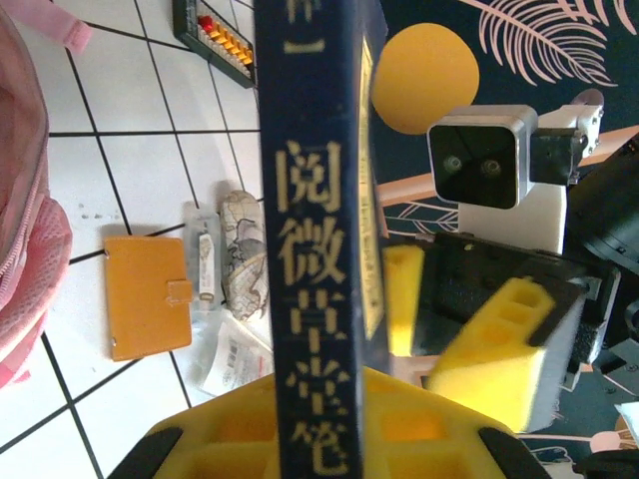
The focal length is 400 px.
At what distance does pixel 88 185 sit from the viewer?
333 millimetres

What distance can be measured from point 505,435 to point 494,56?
69.7cm

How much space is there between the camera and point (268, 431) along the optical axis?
7.0 centimetres

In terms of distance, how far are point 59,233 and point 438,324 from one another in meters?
0.234

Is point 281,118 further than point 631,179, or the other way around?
point 631,179

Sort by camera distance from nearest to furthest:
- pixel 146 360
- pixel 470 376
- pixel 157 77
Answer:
pixel 470 376, pixel 146 360, pixel 157 77

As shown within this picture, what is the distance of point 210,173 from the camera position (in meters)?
0.481

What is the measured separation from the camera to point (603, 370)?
0.240 metres

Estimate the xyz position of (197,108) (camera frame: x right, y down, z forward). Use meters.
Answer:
(-0.146, -0.162, 0.477)

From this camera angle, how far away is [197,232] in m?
0.434

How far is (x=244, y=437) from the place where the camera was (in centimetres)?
7.0

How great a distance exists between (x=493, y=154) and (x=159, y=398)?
1.140 feet

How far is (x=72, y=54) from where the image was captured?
0.338 m

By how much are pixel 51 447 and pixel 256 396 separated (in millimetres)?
293

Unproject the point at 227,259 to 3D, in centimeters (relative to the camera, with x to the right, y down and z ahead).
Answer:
(-10.3, 2.1, 45.1)

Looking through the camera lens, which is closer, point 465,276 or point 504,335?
point 504,335

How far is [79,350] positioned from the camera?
0.305m

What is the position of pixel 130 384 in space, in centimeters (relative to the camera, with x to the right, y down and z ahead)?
(-16.2, 12.3, 33.9)

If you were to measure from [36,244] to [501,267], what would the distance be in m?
0.262

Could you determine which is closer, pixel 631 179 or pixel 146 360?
pixel 631 179

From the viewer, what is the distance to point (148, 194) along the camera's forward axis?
39.0 cm

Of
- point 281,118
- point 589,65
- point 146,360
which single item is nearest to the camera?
point 281,118
